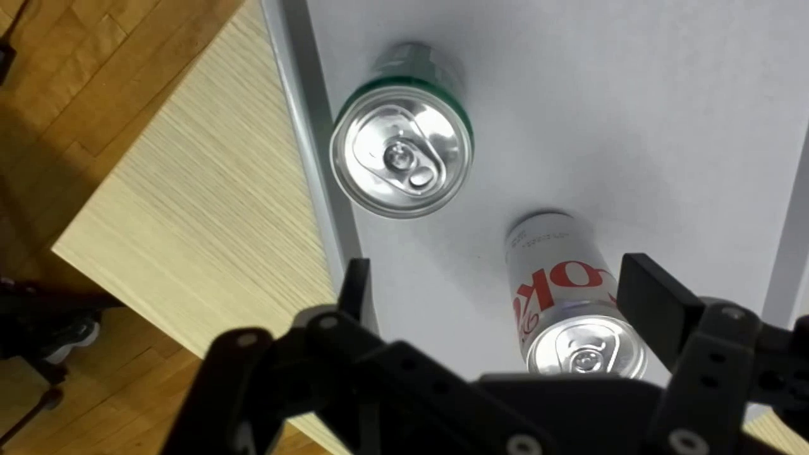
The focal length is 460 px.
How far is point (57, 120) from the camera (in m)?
1.15
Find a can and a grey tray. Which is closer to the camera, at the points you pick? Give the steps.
Can: pixel (402, 146), depth ≈ 17.0 cm
Grey tray: pixel (636, 102), depth ≈ 25.7 cm
Depths: 17.0 < 25.7
Answer: can
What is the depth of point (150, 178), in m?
0.31
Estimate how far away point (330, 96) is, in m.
0.27
